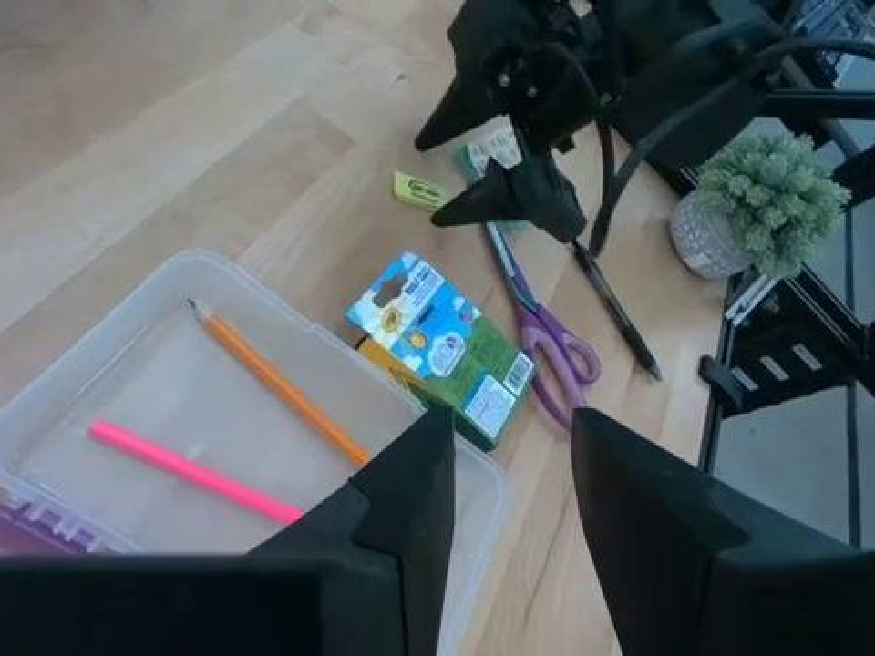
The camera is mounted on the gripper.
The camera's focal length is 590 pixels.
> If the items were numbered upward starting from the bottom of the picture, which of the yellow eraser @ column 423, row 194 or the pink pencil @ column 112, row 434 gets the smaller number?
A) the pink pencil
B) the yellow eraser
A
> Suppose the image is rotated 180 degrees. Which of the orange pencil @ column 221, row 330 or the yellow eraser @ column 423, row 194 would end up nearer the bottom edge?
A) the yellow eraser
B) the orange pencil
A
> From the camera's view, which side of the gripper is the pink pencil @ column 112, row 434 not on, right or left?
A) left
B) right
B
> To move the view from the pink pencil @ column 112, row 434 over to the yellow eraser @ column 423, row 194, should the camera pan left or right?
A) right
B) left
A
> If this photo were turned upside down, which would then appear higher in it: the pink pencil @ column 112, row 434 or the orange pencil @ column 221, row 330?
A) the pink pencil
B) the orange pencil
A
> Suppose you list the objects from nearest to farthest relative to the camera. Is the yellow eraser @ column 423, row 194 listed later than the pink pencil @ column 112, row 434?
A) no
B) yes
B
